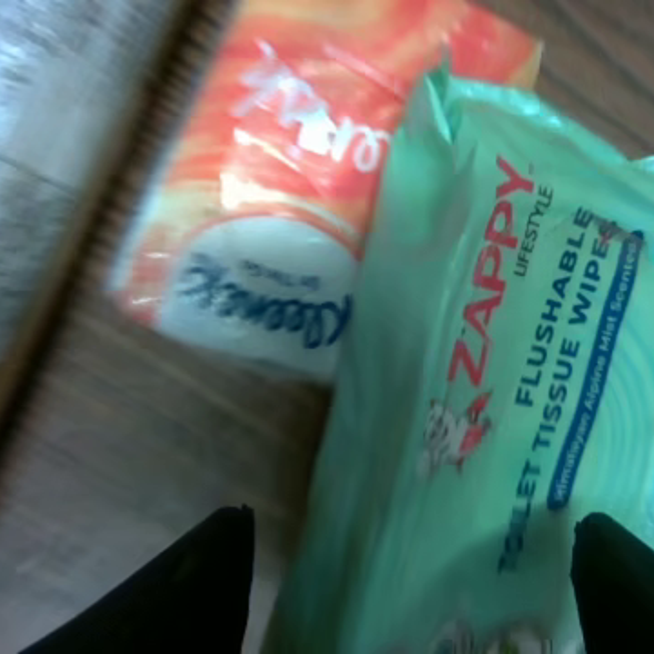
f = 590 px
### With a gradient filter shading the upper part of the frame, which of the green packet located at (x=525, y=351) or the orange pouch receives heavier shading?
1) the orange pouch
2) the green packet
1

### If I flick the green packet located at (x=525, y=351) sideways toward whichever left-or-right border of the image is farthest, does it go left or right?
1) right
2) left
2

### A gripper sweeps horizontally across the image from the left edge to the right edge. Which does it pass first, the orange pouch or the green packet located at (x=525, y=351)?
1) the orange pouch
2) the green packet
1

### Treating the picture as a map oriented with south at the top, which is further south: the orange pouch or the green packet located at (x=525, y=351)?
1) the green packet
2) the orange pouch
2

